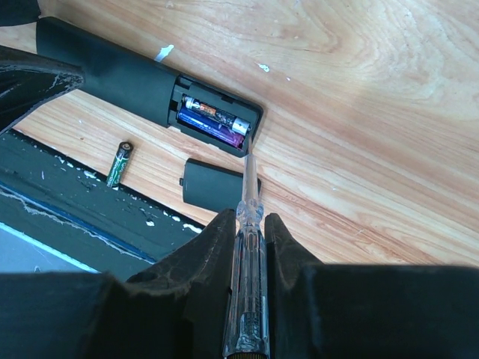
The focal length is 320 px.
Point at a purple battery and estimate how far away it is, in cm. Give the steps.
Location: (194, 119)
Endpoints: (179, 111), (242, 142)
Size in pixels = sqrt((242 - 179)^2 + (142 - 111)^2) = 70 px
Physical size ≈ 4.4 cm
Distance = focal length * physical size / size in pixels = 320 * 4.4 / 70 = 20.1 cm
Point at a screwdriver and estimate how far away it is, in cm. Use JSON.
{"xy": [246, 338], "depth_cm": 8.3}
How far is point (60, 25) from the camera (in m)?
0.196
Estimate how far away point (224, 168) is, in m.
0.230
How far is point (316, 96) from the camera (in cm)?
18.9
